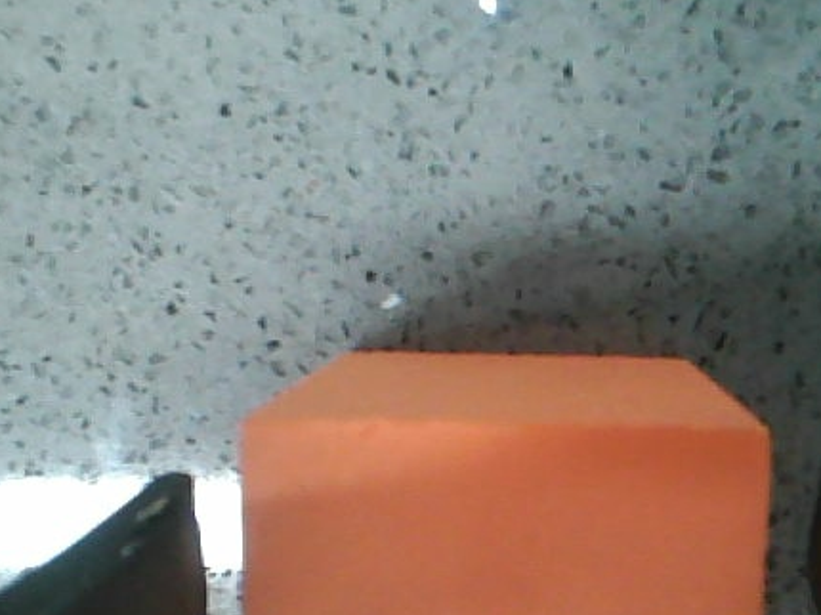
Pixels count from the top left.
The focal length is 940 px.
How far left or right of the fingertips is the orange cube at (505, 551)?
Left 0.1 in
